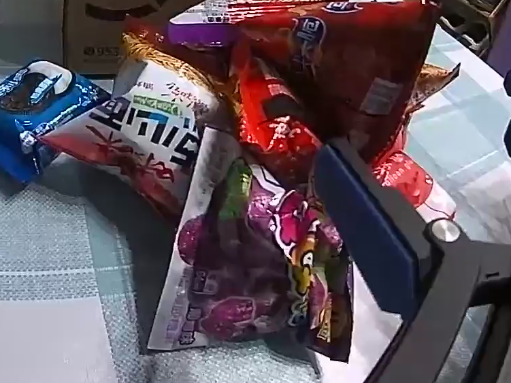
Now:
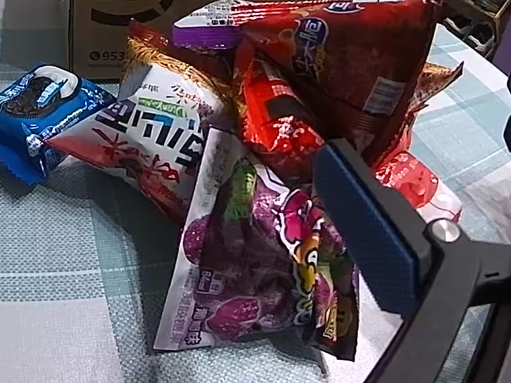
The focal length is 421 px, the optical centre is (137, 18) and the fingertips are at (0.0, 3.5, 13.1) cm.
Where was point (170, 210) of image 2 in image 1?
[165, 209]
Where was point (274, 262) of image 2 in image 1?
[269, 263]
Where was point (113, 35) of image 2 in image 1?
[108, 30]
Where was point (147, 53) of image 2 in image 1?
[142, 50]
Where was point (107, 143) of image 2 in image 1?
[101, 141]
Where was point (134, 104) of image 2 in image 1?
[129, 102]
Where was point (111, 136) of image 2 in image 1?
[105, 134]
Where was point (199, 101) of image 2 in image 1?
[194, 99]
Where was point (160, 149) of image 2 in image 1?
[155, 147]
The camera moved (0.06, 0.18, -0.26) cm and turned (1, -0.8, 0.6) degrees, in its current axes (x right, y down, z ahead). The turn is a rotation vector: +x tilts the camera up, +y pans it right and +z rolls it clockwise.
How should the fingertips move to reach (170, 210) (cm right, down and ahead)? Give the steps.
In image 1: (165, 209)
Lens distortion: too large to triangulate
Depth by eye ~ 18.7 cm
Right of the camera ~ 1.6 cm
Down from the camera ~ 9.2 cm
From the fingertips = (right, down, depth) - fingertips = (1.6, 9.2, 18.7) - (0.0, 3.5, 13.1) = (1.6, 5.7, 5.6) cm
If I closed now, would that point be between the fingertips? no
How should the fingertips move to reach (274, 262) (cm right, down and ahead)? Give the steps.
In image 1: (269, 263)
Lens distortion: large, but it has little effect on this depth
Without the rotation = (269, 263) rotated by (-1, 0.8, -0.6) degrees = (280, 273)
Parallax in y = 273 - 262 = 11 px
Pixels from centre = 273 - 18 = 255 px
Depth = (focal length * move down - pixels from centre * move ahead) / parallax = (421 * 0.18 - 255 * (-0.26)) / 11 = (75.78 - (-66.3)) / 11 = 142.08 / 11 = 12.9 cm
Right of the camera ~ 5.0 cm
Down from the camera ~ 8.9 cm
From the fingertips = (right, down, depth) - fingertips = (5.0, 8.9, 12.9) - (0.0, 3.5, 13.1) = (5.0, 5.4, -0.2) cm
If I closed now, would that point be between the fingertips? no
